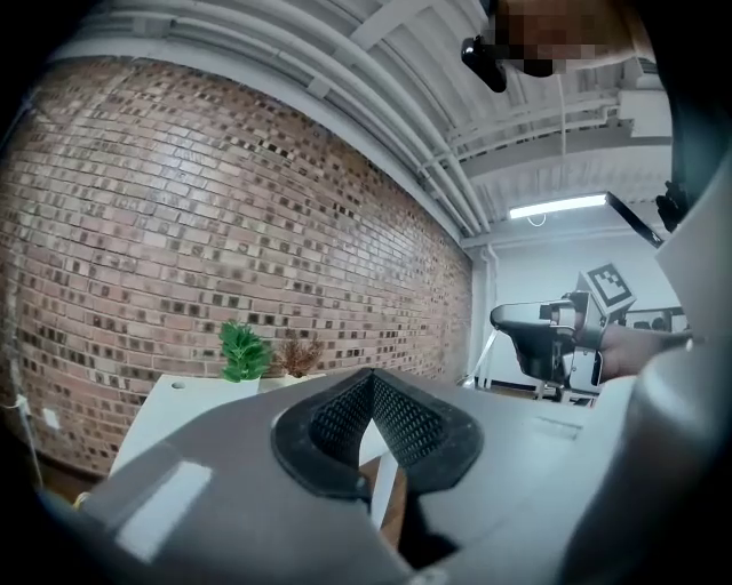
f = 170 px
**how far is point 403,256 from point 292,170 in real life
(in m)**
~1.06 metres.

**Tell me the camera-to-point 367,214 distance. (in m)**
~1.19 metres.

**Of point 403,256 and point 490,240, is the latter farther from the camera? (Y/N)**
Y.

